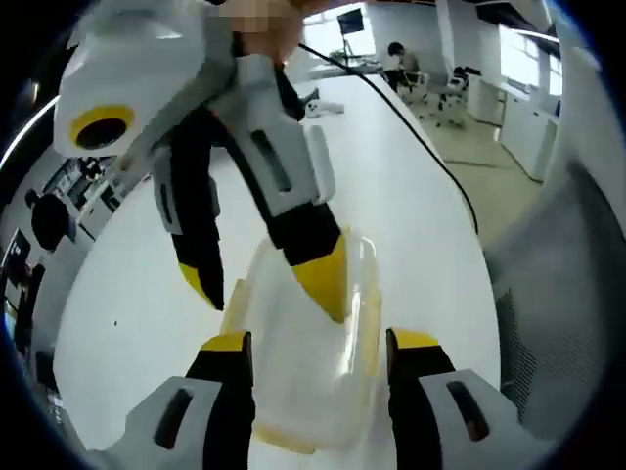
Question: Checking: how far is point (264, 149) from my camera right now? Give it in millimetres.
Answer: The camera is 70 mm from point (264, 149).

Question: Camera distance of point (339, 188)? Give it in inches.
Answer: Approximately 13.2 in.

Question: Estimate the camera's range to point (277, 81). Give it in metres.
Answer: It's about 0.060 m away.

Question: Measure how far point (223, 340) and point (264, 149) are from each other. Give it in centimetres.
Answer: About 8.8 cm.

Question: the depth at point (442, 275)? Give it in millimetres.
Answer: Around 207 mm.

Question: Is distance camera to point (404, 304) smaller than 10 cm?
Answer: No.

